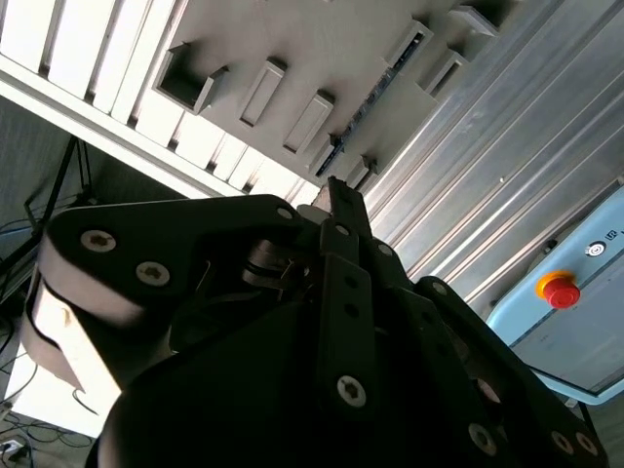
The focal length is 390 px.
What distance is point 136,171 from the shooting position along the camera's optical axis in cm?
128.4

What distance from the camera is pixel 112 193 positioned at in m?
1.33

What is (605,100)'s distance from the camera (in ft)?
1.06

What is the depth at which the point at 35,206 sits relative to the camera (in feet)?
4.54

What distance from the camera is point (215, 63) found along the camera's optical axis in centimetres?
31.4

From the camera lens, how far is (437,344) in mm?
89

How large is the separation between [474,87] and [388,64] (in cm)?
8.1

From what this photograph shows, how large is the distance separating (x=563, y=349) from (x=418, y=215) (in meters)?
0.24

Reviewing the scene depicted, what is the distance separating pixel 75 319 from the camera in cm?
7.3

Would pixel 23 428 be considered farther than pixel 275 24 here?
Yes

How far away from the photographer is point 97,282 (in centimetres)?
7.0

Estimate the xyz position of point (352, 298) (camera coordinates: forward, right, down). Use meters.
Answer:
(0.092, 0.010, 0.016)

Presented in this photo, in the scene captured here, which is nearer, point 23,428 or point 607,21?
point 607,21

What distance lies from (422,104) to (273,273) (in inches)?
10.39

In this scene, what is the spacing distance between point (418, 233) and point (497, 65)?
168 millimetres

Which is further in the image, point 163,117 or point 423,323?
point 163,117

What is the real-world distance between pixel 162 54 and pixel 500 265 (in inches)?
15.36

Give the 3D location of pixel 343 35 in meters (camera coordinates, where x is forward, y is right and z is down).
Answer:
(0.299, 0.025, -0.152)

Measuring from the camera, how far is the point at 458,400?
7.6 cm

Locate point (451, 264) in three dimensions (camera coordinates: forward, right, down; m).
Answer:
(0.420, 0.153, 0.037)

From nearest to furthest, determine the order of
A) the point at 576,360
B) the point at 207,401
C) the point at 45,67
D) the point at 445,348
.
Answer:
the point at 207,401 < the point at 445,348 < the point at 45,67 < the point at 576,360

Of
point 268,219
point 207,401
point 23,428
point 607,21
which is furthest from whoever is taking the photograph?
point 23,428
